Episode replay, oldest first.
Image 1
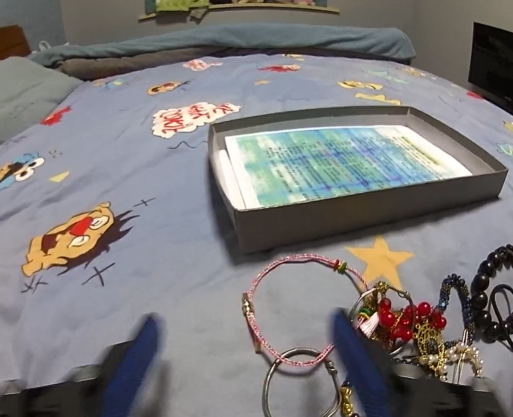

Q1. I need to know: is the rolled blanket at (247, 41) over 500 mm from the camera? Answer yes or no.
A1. Yes.

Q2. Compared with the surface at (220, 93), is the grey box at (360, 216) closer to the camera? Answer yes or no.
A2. Yes.

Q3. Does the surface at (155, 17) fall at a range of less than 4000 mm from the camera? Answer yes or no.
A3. Yes.

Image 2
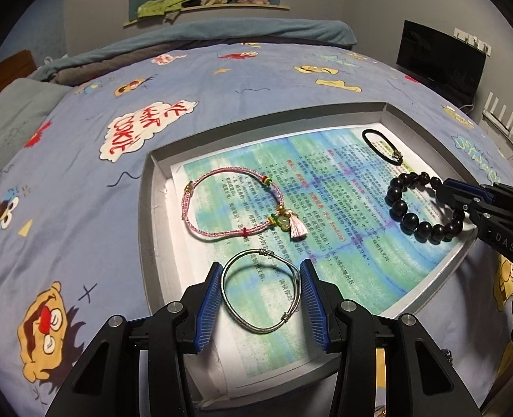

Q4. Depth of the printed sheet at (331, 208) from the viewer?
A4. 156 mm.

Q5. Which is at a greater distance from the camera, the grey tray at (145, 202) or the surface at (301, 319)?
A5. The grey tray at (145, 202).

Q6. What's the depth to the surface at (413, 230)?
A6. 136 mm.

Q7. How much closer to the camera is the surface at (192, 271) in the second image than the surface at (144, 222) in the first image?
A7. 91 mm.

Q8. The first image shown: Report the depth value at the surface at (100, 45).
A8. 971 mm.

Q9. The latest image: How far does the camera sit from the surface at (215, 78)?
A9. 379 mm.

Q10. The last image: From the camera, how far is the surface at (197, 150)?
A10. 182 mm.

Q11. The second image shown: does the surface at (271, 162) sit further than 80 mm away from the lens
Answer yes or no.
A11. Yes.

